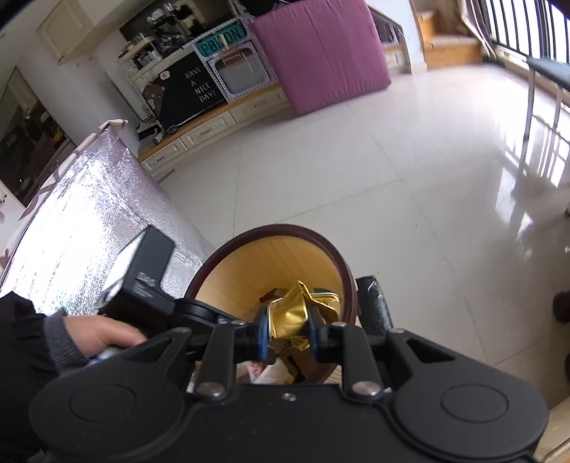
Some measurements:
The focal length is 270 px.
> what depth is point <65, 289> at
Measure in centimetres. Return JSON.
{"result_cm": 28.2}
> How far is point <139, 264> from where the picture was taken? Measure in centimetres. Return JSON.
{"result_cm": 19.7}
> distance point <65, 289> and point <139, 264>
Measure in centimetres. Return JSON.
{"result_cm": 22.7}
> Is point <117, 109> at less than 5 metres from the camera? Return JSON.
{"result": true}
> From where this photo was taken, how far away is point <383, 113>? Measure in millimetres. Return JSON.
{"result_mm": 1364}
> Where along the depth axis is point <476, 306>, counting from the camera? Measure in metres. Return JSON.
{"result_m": 0.636}
